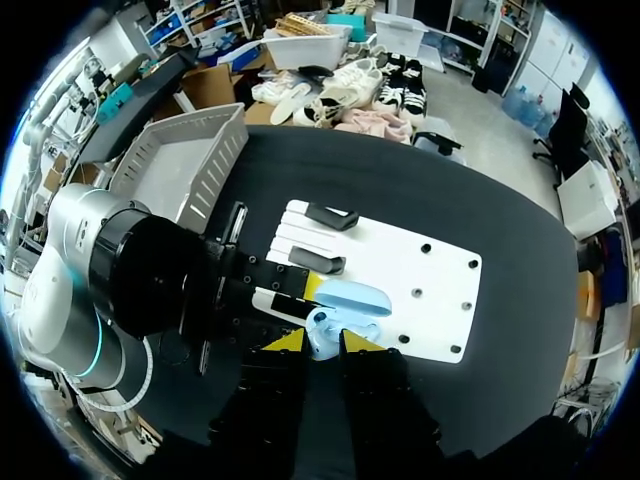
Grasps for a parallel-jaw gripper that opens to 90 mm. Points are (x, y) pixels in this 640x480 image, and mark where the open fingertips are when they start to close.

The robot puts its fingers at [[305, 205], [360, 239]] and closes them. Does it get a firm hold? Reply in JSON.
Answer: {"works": true}

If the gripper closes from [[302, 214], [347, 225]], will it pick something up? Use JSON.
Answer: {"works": false, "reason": "finger_hits_object"}

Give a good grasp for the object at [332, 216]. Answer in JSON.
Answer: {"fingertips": [[326, 235], [337, 208]]}

